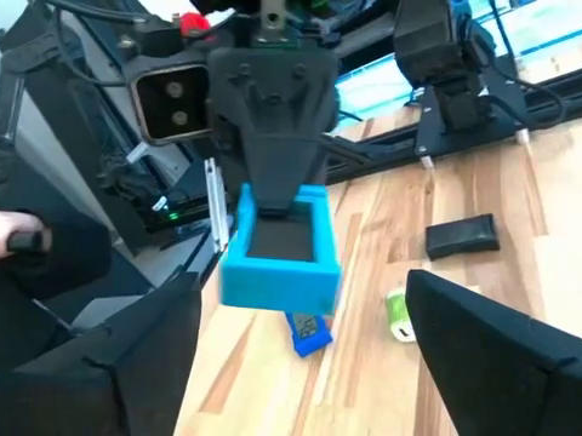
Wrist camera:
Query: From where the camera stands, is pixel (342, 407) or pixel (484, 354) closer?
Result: pixel (484, 354)
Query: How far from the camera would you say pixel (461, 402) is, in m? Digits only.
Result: 0.084
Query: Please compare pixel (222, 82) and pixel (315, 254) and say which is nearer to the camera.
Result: pixel (315, 254)
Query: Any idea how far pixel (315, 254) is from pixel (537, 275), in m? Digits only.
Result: 0.268
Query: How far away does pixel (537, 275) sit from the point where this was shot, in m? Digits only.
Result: 0.315
